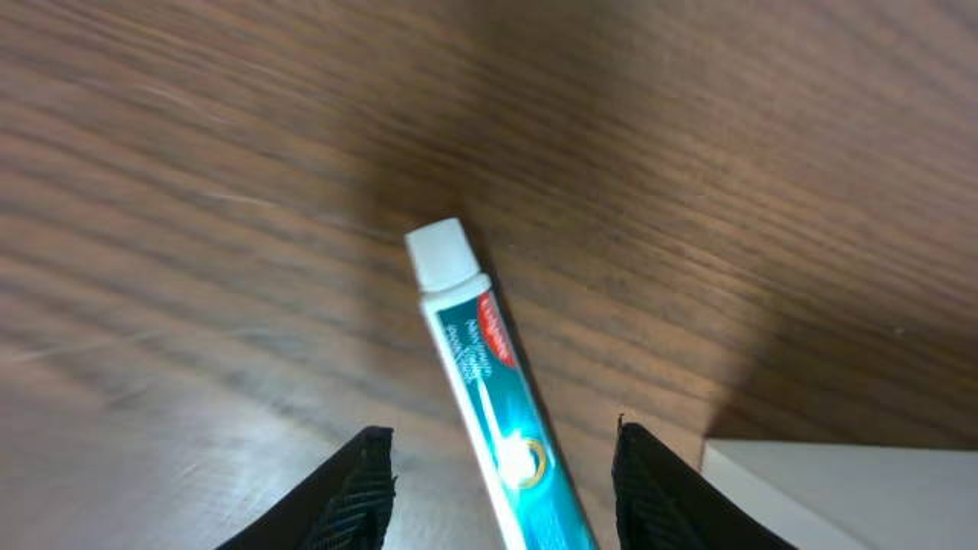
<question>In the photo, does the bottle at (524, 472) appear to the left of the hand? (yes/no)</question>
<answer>no</answer>
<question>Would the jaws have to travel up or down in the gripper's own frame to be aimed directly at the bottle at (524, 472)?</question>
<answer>down</answer>
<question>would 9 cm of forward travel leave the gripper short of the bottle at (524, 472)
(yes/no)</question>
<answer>no</answer>
